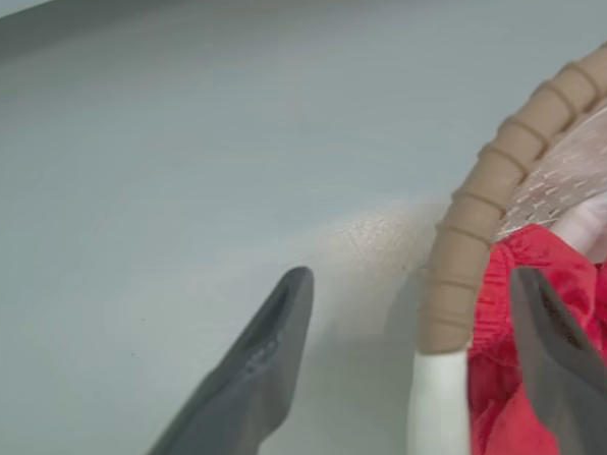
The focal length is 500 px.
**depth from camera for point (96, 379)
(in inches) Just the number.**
9.2

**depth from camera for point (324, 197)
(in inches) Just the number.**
9.2

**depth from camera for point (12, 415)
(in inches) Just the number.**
9.3

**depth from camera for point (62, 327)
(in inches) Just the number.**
9.3

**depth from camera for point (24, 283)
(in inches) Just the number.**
9.5

